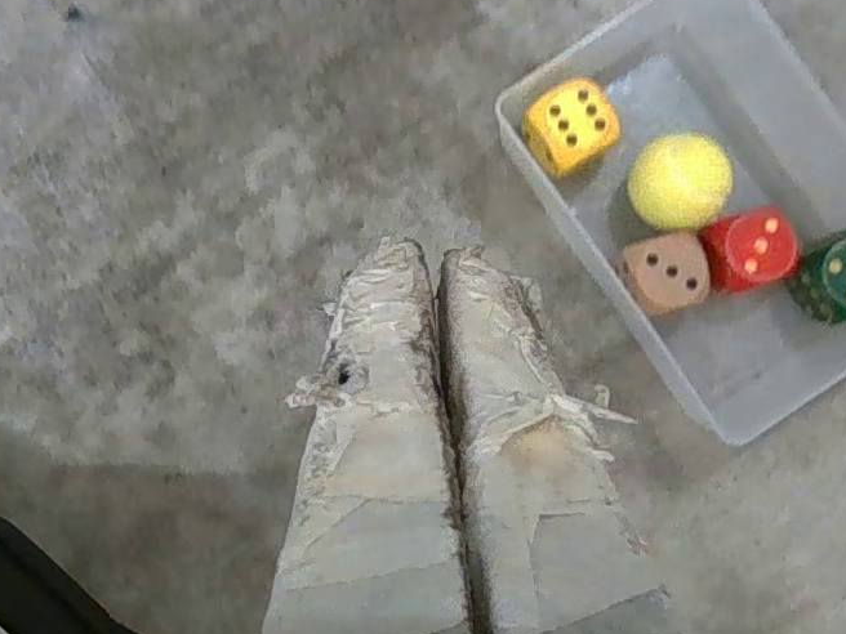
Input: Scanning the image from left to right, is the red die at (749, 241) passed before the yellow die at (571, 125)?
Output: No.
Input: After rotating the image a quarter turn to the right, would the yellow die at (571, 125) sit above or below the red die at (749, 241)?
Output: Above.
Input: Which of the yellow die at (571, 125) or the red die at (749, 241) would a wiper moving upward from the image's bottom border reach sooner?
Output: The red die.
